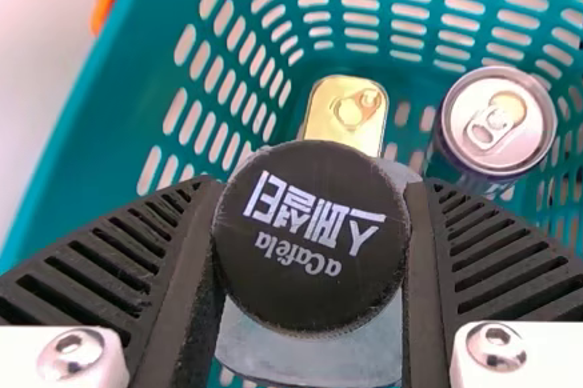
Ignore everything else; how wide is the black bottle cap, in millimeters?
38
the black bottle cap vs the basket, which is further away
basket
